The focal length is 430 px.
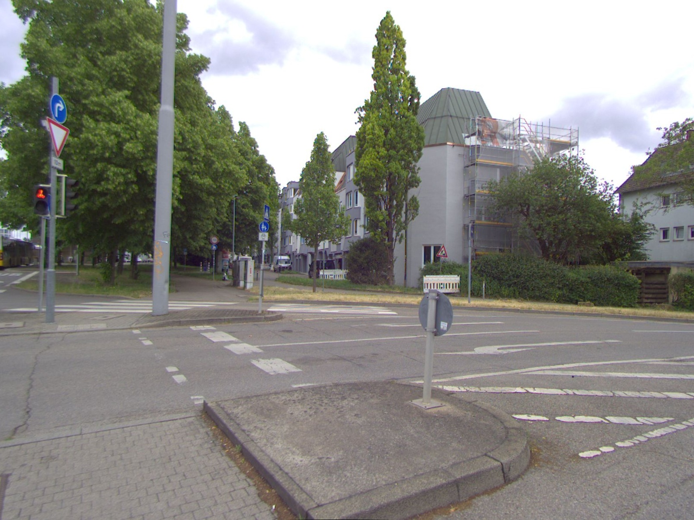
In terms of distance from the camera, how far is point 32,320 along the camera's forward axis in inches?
328

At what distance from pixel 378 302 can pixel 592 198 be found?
15621mm

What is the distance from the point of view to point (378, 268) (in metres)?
27.7

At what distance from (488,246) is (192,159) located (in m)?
21.5

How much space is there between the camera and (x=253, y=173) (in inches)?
1423

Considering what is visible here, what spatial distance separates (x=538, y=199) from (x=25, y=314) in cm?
2275

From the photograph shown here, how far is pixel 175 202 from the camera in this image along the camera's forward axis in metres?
18.3

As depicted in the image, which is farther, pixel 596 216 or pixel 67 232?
pixel 596 216

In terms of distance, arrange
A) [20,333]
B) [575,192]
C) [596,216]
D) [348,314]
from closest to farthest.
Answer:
[20,333] → [348,314] → [575,192] → [596,216]

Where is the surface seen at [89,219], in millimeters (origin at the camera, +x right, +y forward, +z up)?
(-10379, 17094, 1573)

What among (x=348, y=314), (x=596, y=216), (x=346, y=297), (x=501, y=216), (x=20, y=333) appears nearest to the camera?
(x=20, y=333)

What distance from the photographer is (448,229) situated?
29.9 meters

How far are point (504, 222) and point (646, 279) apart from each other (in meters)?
8.86

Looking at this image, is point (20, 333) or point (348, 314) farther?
point (348, 314)

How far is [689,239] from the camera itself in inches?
1372

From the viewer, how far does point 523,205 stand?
27238 millimetres

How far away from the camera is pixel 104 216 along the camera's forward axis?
17897 mm

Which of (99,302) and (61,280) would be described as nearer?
(99,302)

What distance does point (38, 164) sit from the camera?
1722cm

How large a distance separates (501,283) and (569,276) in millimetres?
3477

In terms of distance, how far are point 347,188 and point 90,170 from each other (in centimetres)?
2979

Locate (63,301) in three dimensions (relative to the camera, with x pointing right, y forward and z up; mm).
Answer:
(-7654, 11412, -1069)

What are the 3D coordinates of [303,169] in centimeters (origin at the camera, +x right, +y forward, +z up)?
(-209, 2044, 415)
